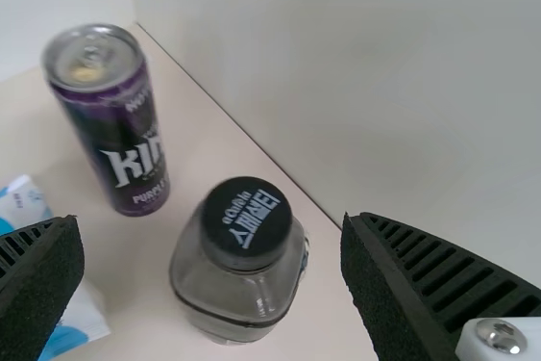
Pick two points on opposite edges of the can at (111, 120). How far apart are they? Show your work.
Actual span ≈ 5.2 cm
Endpoints: (78, 137), (153, 99)
Apparent span = √((153 − 78)² + (137 − 99)²) = 84 px
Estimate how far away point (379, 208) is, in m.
0.283
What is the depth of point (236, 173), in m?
0.360
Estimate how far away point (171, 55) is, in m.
0.423
